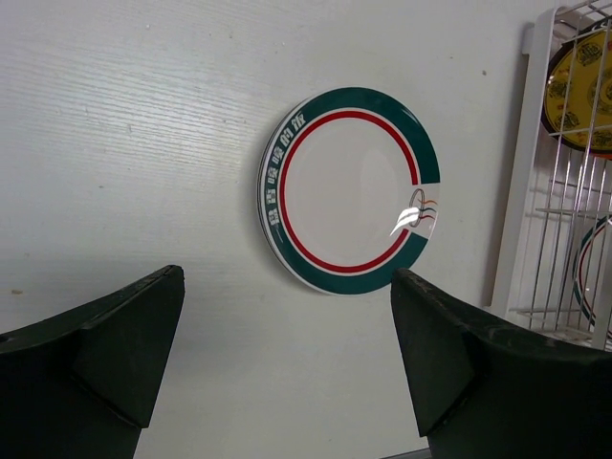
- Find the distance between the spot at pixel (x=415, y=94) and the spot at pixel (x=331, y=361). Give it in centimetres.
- It comes to 30.5 cm.
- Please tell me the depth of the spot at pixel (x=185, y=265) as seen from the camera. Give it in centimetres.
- Its depth is about 33.2 cm.
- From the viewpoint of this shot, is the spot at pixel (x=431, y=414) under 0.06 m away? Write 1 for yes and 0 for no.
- 0
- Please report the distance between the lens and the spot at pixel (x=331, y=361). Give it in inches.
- About 15.9 in from the camera.
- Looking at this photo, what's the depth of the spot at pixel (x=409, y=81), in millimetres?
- It's roughly 402 mm from the lens.
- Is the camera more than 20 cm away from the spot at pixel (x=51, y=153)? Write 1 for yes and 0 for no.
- 1
